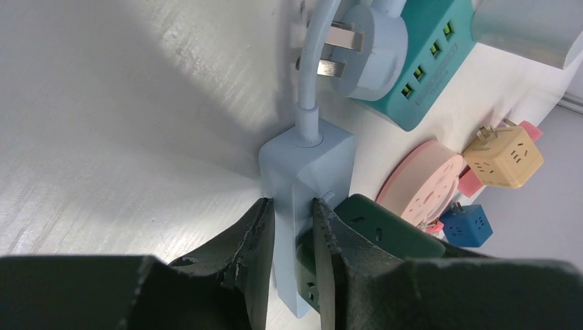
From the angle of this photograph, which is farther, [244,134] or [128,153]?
[244,134]

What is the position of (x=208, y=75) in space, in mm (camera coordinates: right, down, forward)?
(-31, -33, 105)

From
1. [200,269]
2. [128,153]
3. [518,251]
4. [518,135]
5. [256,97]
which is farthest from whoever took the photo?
[518,251]

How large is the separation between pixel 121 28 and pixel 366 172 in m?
0.180

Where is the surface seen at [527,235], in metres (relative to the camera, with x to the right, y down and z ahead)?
(0.599, 0.175, 0.760)

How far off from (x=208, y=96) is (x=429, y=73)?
0.099 m

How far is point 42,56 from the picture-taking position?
0.247 ft

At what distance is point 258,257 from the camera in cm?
9.1

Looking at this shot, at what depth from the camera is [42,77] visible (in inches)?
3.05

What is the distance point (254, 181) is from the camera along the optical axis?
14.8cm

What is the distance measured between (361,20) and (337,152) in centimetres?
5.1

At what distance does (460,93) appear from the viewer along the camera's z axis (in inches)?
10.14

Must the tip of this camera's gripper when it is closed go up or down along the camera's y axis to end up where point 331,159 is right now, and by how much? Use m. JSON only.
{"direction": "up", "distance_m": 0.022}

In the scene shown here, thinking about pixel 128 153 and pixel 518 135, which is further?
pixel 518 135

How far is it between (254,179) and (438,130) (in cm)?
20.6

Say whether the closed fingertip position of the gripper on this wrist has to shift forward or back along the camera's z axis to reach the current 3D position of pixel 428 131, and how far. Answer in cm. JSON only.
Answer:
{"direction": "forward", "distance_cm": 11.4}

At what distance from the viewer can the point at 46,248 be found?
0.102 m

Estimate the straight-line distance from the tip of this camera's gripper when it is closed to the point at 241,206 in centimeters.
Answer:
2.6

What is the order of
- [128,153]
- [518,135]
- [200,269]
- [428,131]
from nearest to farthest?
[200,269]
[128,153]
[428,131]
[518,135]

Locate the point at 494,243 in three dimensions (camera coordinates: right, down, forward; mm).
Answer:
(531, 203, 787)

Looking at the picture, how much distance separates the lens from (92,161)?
9.6 centimetres

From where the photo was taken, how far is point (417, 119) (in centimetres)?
15.3

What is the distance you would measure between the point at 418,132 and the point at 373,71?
6.22 inches

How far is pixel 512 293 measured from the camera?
0.031 m

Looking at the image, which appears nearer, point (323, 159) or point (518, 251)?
point (323, 159)

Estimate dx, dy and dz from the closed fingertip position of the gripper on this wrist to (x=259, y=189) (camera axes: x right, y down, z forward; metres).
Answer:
(-0.017, -0.007, 0.004)

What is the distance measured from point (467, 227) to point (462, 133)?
0.939 feet
